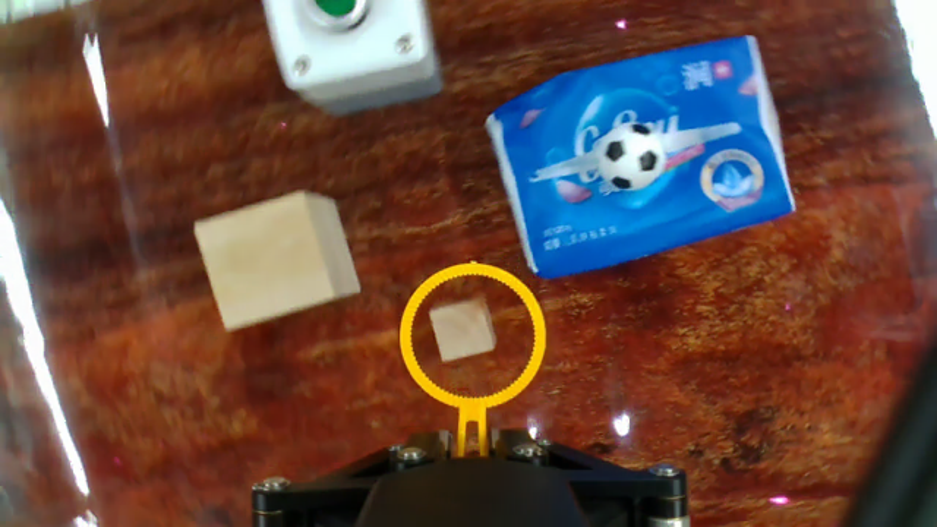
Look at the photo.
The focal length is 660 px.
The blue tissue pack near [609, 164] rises 0.06m from the tabletop.
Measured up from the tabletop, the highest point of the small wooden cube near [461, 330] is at 0.03m.
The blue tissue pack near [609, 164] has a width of 0.10m.
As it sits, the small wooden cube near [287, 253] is 0.06m tall.
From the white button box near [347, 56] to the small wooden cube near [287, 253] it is 0.11m.
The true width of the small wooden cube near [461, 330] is 0.03m.
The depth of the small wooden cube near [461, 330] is 0.37m.
